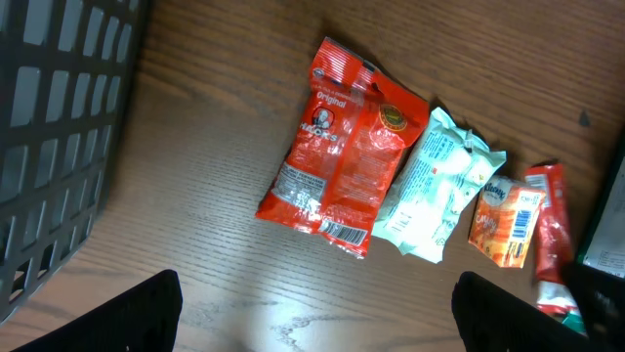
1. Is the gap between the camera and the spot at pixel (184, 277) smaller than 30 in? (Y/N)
Y.
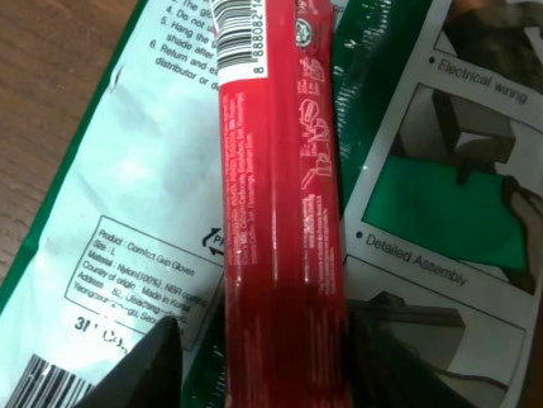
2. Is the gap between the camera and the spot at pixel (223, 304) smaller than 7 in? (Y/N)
Y.
